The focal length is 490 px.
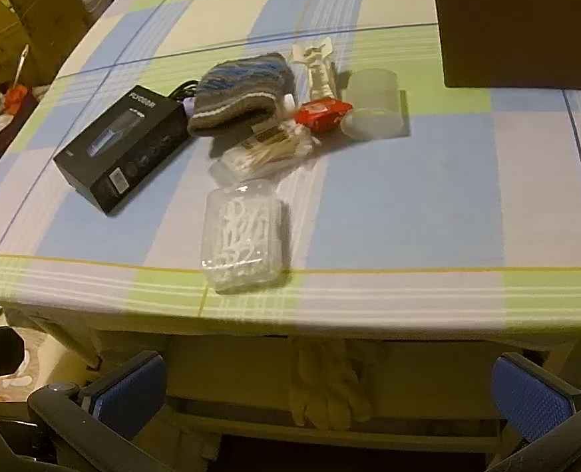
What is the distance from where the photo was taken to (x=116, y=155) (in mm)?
460

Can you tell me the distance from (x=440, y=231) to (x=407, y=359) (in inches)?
15.81

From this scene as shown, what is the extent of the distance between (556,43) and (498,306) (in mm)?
252

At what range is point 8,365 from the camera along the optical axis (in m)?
0.172

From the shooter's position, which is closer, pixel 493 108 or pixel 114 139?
pixel 493 108

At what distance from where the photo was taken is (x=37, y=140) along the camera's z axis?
619 mm

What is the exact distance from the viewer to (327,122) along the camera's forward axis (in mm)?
427

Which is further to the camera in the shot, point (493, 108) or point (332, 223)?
point (493, 108)

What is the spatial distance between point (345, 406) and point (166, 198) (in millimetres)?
404

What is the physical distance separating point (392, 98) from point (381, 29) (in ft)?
0.552

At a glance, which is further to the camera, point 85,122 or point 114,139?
point 85,122

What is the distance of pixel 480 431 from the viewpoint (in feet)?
2.354

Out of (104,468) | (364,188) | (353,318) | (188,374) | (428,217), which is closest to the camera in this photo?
(104,468)

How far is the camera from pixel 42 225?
0.496 meters

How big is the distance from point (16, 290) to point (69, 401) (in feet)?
1.401

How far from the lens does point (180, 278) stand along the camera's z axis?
0.400 metres

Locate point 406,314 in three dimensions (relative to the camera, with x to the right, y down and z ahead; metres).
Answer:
(0.078, 0.053, 0.327)

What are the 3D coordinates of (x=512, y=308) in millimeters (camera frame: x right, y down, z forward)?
(147, 48, 307)

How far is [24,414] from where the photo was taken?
3.18 inches

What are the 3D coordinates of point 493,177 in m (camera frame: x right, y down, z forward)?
(0.163, -0.047, 0.377)

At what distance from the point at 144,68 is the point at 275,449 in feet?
2.508

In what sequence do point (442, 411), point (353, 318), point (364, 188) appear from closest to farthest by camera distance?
point (353, 318) → point (364, 188) → point (442, 411)

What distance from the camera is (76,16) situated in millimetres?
1512
